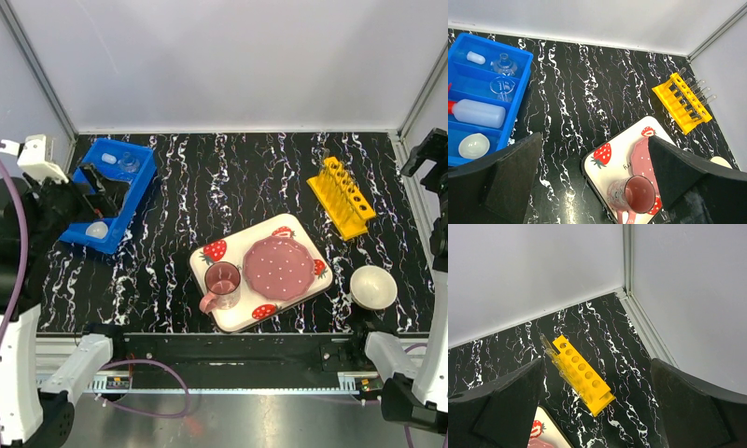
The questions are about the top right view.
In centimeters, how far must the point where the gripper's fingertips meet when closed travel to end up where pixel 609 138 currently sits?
47.3

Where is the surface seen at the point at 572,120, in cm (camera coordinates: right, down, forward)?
(-8.4, 2.3, 59.8)

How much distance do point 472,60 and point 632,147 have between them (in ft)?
1.890

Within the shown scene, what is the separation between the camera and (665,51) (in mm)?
940

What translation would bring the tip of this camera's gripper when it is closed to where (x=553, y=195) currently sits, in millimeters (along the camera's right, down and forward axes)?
(-118, 200, 335)

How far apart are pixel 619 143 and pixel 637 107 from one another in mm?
180

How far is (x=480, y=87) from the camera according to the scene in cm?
53.2

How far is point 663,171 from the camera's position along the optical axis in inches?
4.51

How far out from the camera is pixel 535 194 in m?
0.470

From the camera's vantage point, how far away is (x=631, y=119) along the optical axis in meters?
0.681

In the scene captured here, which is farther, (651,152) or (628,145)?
(628,145)

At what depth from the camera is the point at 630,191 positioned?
1.657ft

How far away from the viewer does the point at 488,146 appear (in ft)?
1.489

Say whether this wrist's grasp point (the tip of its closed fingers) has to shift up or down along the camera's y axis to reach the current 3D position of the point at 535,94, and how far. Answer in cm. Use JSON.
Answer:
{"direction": "up", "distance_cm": 8.2}

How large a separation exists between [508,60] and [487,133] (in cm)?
21.9

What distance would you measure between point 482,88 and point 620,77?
49.3cm

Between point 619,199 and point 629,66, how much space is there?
0.557m

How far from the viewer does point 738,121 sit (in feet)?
2.726

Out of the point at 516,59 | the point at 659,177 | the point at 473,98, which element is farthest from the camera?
the point at 516,59

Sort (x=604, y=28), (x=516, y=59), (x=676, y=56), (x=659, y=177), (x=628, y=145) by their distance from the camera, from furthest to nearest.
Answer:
1. (x=676, y=56)
2. (x=604, y=28)
3. (x=628, y=145)
4. (x=516, y=59)
5. (x=659, y=177)

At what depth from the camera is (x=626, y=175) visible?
0.574 meters

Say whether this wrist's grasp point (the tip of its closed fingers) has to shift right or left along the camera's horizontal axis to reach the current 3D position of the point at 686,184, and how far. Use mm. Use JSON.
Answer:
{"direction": "right", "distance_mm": 44}

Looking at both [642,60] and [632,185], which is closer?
[632,185]

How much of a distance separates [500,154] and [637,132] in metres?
0.598

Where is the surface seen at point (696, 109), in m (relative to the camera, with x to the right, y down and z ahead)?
(0.379, -0.016, 0.699)

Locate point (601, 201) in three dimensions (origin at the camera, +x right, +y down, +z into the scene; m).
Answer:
(0.009, 0.247, 0.510)

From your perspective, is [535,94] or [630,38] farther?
[630,38]
